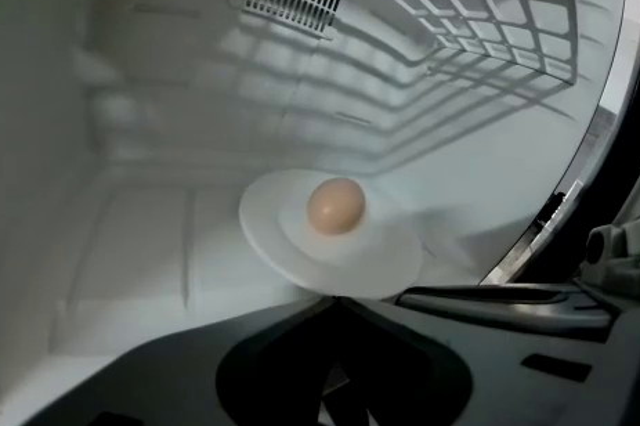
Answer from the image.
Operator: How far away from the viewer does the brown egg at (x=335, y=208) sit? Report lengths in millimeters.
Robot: ~139 millimeters
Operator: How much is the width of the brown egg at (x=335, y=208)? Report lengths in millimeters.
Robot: ~41 millimeters
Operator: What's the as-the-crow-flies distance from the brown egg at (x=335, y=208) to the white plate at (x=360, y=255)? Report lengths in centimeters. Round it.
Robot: ~4 centimeters
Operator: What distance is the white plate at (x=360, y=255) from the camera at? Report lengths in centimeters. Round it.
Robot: ~14 centimeters
